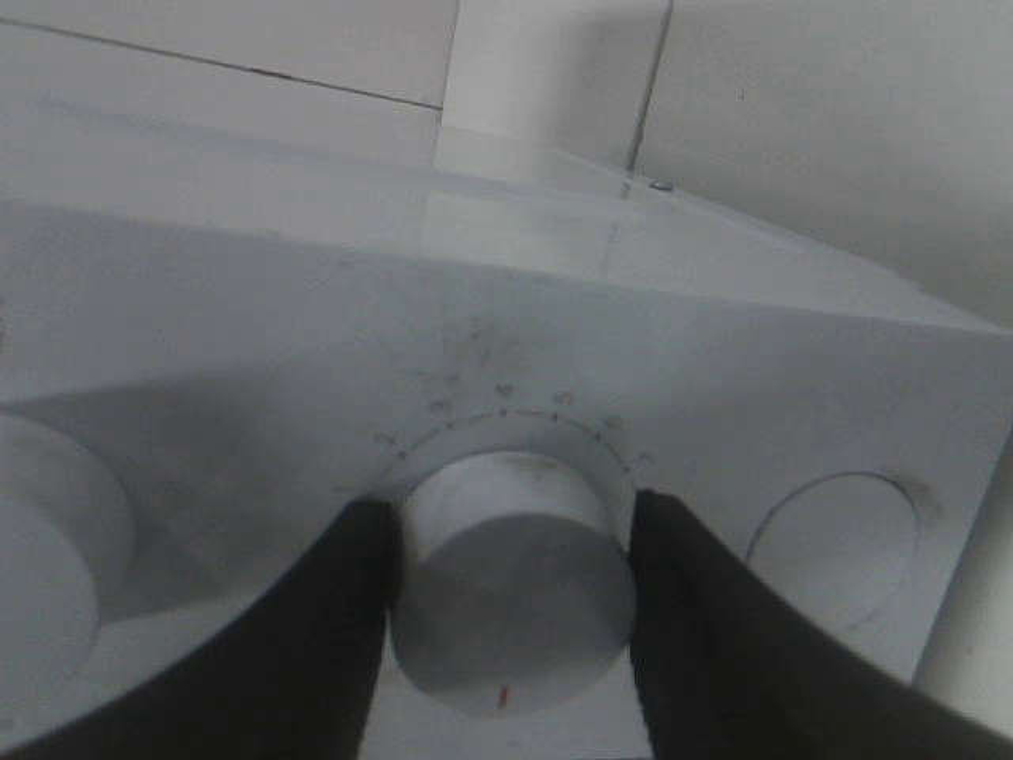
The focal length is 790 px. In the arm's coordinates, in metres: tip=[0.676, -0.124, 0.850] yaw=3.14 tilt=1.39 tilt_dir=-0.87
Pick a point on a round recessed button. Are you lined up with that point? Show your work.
Round recessed button: at (839, 548)
Spot straight below the gripper: (507, 555)
Error right in the picture ≈ -0.004 m
Error up in the picture ≈ 0.006 m
Picture right, in the arm's axes = (cos(yaw), sin(yaw)) = (cos(3.14), sin(3.14)) = (-1.000, 0.002)
Picture up, in the arm's axes = (-sin(yaw), cos(yaw)) = (-0.002, -1.000)
Move = error right * picture right + error up * picture up = -0.004 * (-1.000, 0.002) + 0.006 * (-0.002, -1.000) = (0.004, -0.006) m
New position = tip + move = (0.676, -0.124) + (0.004, -0.006) = (0.680, -0.130) m
Length of the move = sqrt(0.004^2 + (-0.006)^2) = 0.007 m
Lined up (within 0.02 m)? 0.007 < 0.02, so yes
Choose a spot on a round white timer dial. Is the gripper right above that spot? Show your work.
Round white timer dial: at (510, 577)
Spot straight below the gripper: (507, 555)
Error right in the picture ≈ 0.009 m
Error up in the picture ≈ -0.005 m
Picture right, in the arm's axes = (cos(yaw), sin(yaw)) = (cos(3.14), sin(3.14)) = (-1.000, 0.002)
Picture up, in the arm's axes = (-sin(yaw), cos(yaw)) = (-0.002, -1.000)
Move = error right * picture right + error up * picture up = 0.009 * (-1.000, 0.002) + (-0.005) * (-0.002, -1.000) = (-0.009, 0.005) m
New position = tip + move = (0.676, -0.124) + (-0.009, 0.005) = (0.667, -0.119) m
Length of the move = sqrt((-0.009)^2 + 0.005^2) = 0.010 m
Lined up (within 0.02 m)? 0.010 < 0.02, so yes
